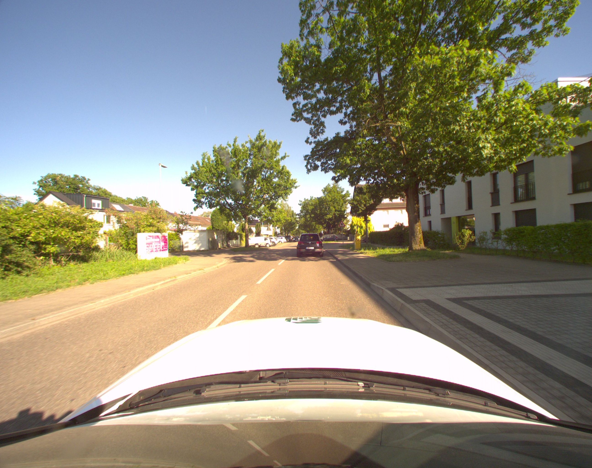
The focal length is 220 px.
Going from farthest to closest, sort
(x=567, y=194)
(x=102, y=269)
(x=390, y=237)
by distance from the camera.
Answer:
(x=390, y=237) > (x=567, y=194) > (x=102, y=269)

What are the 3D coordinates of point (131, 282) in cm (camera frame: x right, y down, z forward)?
(-547, 160, 717)

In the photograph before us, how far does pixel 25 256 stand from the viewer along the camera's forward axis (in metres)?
7.73

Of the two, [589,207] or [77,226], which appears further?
[589,207]

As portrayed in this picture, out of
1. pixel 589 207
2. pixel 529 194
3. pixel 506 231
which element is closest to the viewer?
pixel 506 231

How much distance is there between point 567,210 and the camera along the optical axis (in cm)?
1150

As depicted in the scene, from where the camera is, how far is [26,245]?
29.2 ft

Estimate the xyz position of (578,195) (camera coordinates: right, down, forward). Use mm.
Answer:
(13858, -1814, 11020)

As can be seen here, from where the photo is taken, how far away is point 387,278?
6.48 metres

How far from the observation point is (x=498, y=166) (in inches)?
401

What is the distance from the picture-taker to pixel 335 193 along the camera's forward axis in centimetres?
5644

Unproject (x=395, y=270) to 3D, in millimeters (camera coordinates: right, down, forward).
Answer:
(3315, 1299, 7703)

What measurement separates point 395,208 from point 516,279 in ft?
144

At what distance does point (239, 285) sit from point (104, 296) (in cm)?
325

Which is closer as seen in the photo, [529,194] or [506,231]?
[506,231]

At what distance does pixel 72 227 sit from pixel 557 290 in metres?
16.2

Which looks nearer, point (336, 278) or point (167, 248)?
point (336, 278)

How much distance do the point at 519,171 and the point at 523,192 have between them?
1.38 m

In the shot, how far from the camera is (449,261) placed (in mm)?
8941

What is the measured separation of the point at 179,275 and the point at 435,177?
12.9 m

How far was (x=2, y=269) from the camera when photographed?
6988 millimetres

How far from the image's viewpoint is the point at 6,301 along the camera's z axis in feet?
17.1

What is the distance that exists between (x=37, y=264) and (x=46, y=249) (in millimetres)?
1340
